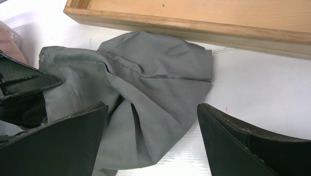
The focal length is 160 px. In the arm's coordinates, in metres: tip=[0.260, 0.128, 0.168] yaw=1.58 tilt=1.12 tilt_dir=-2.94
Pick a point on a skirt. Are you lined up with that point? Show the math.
Skirt: at (146, 95)
Where the gripper would land if lowered straight down: (179, 113)
Offset right in the picture ≈ -0.056 m
Offset up in the picture ≈ 0.032 m
Picture right, in the arm's axes = (cos(yaw), sin(yaw)) = (cos(1.58), sin(1.58)) = (-0.009, 1.000)
Picture up, in the arm's axes = (-sin(yaw), cos(yaw)) = (-1.000, -0.009)
Move = offset right · picture right + offset up · picture up = -0.056 · (-0.009, 1.000) + 0.032 · (-1.000, -0.009) = (-0.031, -0.056) m
Target = tip + move = (0.260, 0.128) + (-0.031, -0.056) = (0.229, 0.072) m
Distance to move = √((-0.031)² + (-0.056)²) = 0.064 m
Lined up (within 0.02 m)? 0.064 ≥ 0.02, so no
